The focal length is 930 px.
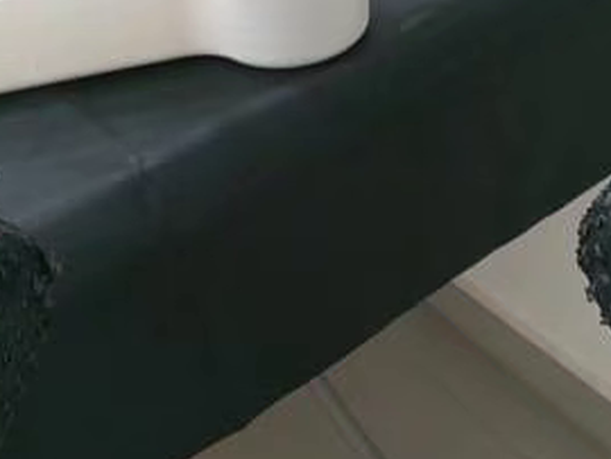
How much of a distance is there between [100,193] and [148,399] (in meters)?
0.074

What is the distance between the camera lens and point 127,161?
0.284 meters

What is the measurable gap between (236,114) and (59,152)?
0.058 m

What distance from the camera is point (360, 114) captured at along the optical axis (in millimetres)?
306

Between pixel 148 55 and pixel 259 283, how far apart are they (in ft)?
0.283

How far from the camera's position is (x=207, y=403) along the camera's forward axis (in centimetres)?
32.4

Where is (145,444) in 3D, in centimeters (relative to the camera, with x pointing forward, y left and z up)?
(31.8, 5.5, -7.3)

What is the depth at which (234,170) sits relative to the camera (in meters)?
0.290

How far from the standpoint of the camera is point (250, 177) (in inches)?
11.50

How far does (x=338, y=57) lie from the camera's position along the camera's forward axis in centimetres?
30.7

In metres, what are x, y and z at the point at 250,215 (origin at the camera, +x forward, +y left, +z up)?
(0.296, 0.018, 0.005)

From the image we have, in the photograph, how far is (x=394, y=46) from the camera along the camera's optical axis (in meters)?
0.309

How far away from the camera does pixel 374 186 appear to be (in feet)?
1.052

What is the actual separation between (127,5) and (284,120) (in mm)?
64

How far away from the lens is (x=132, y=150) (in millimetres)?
287

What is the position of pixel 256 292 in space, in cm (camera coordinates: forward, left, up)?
(31.2, 1.7, -2.1)
